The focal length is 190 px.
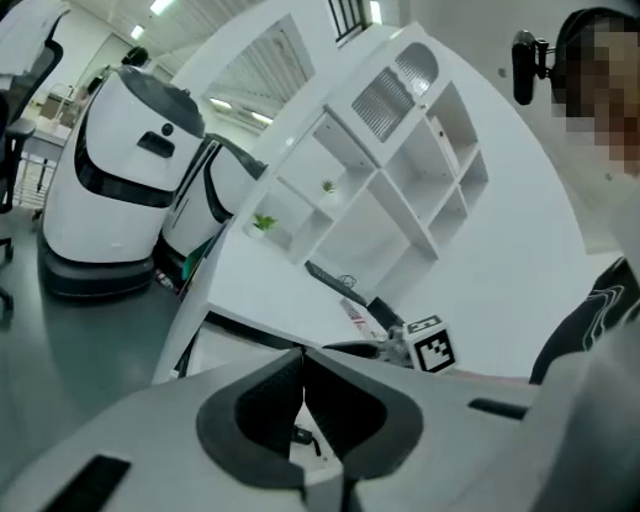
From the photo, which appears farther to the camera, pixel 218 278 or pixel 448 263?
pixel 448 263

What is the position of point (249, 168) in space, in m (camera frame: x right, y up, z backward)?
(-0.441, 0.569, -1.080)

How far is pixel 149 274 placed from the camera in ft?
2.75

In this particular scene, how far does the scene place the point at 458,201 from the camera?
0.93 m

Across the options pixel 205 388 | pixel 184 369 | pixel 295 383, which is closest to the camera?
pixel 205 388

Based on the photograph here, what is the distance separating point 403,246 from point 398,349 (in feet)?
3.63

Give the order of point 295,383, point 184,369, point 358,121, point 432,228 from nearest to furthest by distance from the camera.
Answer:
point 295,383, point 184,369, point 358,121, point 432,228

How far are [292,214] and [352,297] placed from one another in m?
0.85

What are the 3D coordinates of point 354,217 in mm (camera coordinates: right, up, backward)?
(235, 259, -1250)

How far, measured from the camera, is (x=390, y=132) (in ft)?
1.95

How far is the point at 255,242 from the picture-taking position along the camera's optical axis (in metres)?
0.64

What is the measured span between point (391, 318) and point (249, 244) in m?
0.80

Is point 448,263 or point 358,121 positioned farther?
point 448,263

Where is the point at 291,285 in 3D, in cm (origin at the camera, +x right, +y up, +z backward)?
(-8.6, -9.1, -55.6)

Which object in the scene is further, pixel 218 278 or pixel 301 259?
pixel 301 259

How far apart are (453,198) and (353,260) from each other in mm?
720

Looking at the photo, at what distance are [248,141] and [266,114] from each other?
1088 millimetres

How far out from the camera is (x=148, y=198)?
0.61 m

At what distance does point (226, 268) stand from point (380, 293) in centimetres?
104.4

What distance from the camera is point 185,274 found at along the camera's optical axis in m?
0.97

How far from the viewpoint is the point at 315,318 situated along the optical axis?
48.0 cm

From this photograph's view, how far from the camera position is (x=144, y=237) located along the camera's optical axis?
0.70 metres

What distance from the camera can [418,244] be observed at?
3.631ft
